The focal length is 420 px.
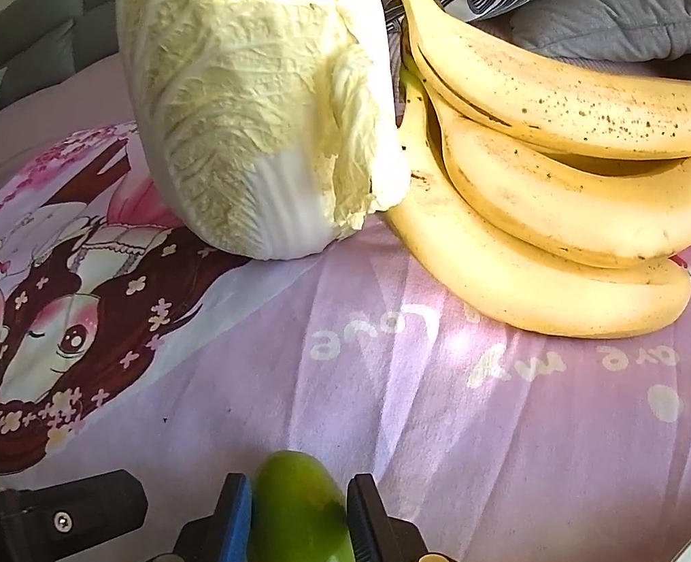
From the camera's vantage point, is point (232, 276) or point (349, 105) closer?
point (349, 105)

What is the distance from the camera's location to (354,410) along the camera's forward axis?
15.1cm

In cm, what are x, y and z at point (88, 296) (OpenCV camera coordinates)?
(-15.4, 0.3, 22.0)

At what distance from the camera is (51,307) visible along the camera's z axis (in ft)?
0.725

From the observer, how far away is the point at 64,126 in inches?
24.08

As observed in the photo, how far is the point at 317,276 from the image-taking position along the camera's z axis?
199 millimetres

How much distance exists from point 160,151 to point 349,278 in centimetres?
10.1

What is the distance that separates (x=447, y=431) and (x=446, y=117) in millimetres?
123

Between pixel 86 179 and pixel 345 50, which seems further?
pixel 86 179

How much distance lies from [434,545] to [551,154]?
0.157 m

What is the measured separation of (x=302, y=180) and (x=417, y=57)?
0.069 metres

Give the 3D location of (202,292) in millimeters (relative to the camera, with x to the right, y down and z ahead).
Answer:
(-74, 4, 208)

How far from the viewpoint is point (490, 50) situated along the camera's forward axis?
13.2cm

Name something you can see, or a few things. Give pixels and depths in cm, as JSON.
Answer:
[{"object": "bed sheet", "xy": [488, 441], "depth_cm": 13.7}, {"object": "napa cabbage", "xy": [251, 81], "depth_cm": 11.7}, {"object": "green mango", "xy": [300, 537], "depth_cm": 9.9}]

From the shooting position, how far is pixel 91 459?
0.149 meters

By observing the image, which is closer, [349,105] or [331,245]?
[349,105]

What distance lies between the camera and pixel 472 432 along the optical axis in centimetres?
14.1

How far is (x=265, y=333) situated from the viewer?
18.1 cm
